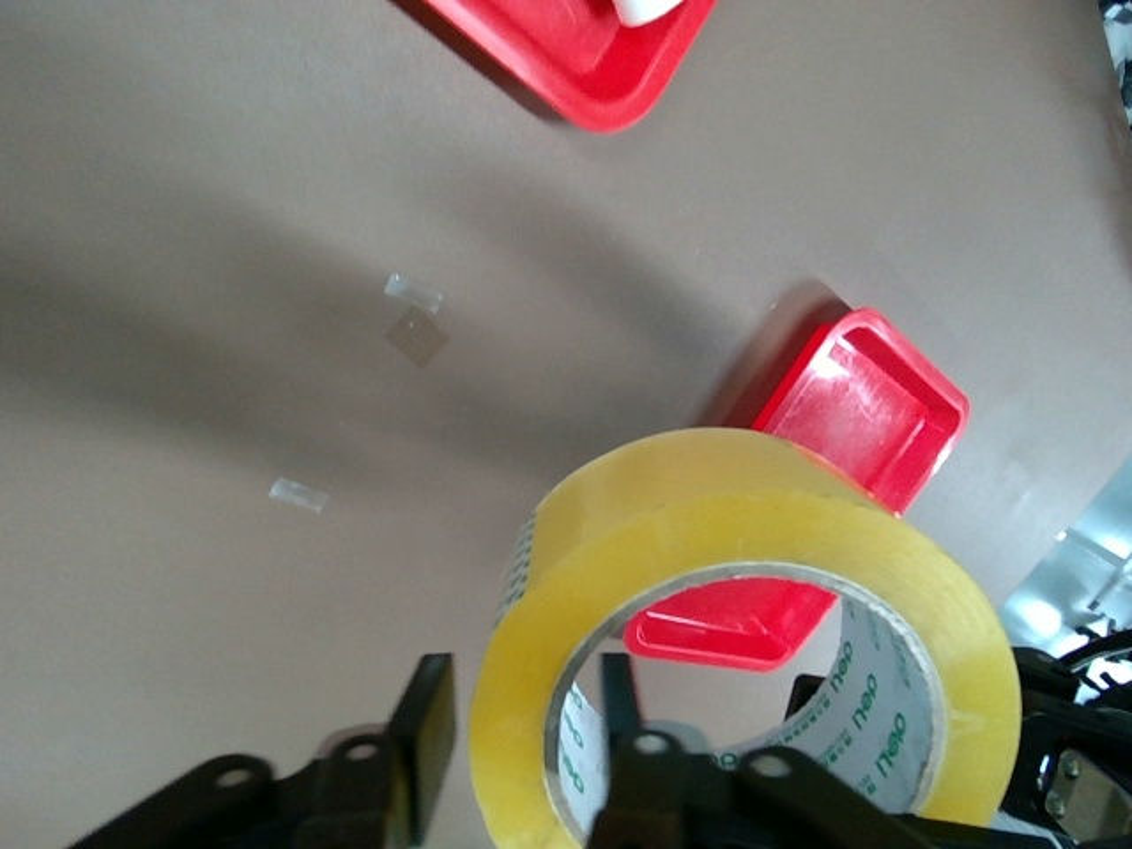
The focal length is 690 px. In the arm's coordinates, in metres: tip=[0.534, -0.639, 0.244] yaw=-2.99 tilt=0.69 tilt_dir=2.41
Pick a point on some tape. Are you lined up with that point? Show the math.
Tape: pixel (678, 512)
Going straight down, the gripper lands at: (528, 691)
Error right in the image: about 0.033 m
Error up in the image: about 0.050 m
Image right, in the arm's axes = (cos(yaw), sin(yaw)) = (cos(-2.99), sin(-2.99)) = (-0.989, -0.151)
Image up, in the arm's axes = (-sin(yaw), cos(yaw)) = (0.151, -0.989)
Move = error right * image right + error up * image up = 0.033 * (-0.989, -0.151) + 0.050 * (0.151, -0.989) = (-0.025, -0.054) m
Goal = tip + move = (0.534, -0.639) + (-0.025, -0.054) = (0.509, -0.693) m
Length of the move = sqrt((-0.025)^2 + (-0.054)^2) = 0.060 m
Lined up (within 0.02 m)? 0.060 >= 0.02, so no
